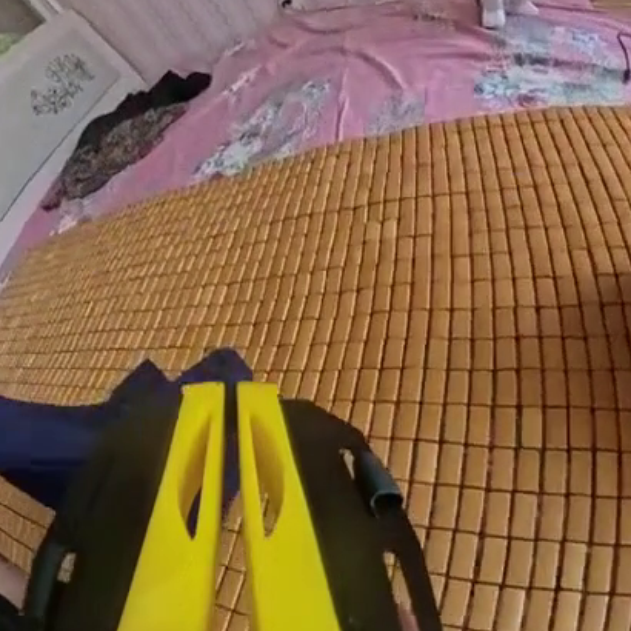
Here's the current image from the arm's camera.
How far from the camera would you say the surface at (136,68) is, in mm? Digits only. 1753
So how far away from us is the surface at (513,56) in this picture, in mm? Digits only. 755
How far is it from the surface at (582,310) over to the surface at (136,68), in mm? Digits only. 2070
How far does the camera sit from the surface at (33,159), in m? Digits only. 1.310
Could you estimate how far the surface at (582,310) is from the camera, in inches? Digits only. 16.5
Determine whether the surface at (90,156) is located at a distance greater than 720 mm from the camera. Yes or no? Yes.
